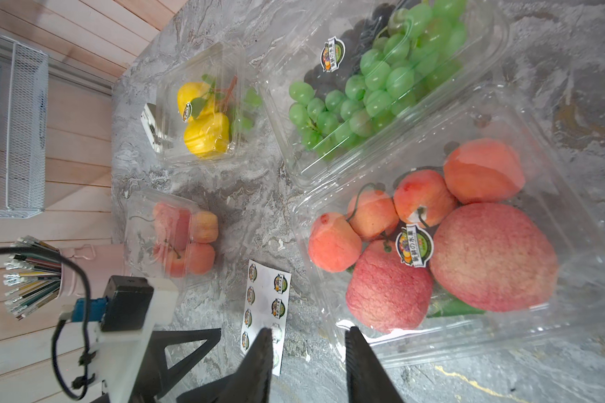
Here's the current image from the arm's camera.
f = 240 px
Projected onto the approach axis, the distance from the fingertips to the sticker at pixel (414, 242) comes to 2.3 inches.
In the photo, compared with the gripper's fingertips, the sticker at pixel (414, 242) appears higher.
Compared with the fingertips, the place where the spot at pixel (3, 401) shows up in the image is lower.
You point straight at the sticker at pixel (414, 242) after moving 2.5 inches to the right and 0.2 inches up.
